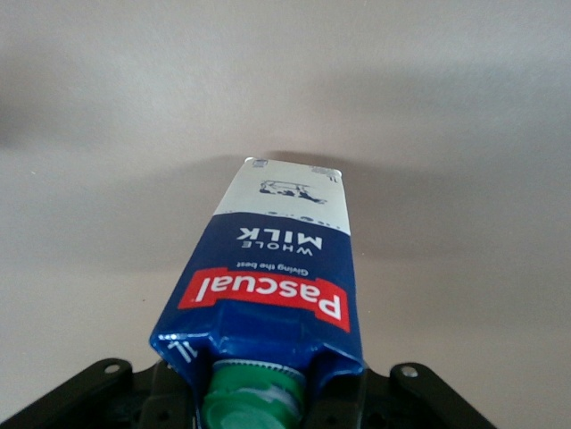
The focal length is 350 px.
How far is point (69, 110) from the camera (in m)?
0.298
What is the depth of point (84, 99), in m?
0.294
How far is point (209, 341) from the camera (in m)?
0.108
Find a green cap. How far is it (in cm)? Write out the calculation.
Position in the image: (252, 393)
Opposite edges: (207, 394), (302, 394)
Span in the image = 302 - 207 = 95 px
Physical span ≈ 3.0 cm
Distance from the camera = focal length * physical span / span in the image = 350 * 3.0 / 95 = 11.1 cm
